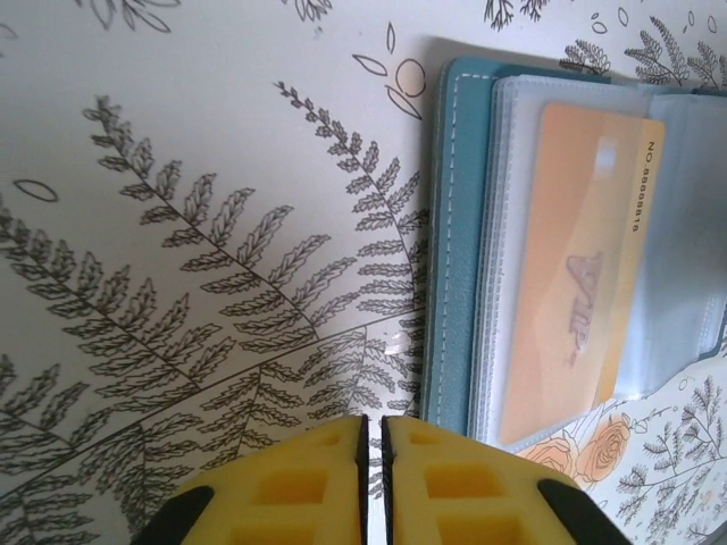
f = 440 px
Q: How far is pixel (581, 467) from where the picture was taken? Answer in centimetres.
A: 16.6 cm.
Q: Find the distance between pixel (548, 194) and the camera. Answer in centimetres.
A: Approximately 10.2 cm.
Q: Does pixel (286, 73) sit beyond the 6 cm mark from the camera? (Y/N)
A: Y
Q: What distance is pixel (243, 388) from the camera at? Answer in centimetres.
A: It's about 8.7 cm away.
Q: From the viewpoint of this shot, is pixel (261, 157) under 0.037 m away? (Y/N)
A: N
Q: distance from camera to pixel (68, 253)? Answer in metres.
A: I'd estimate 0.067 m.
